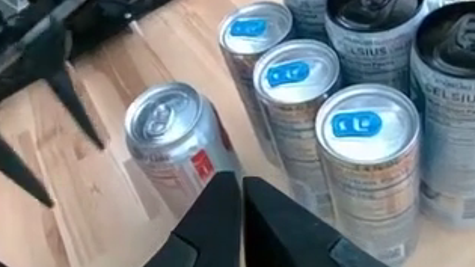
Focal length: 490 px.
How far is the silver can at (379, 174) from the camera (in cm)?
25.6
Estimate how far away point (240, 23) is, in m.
0.338
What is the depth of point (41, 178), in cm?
55.8
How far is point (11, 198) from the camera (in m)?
0.551
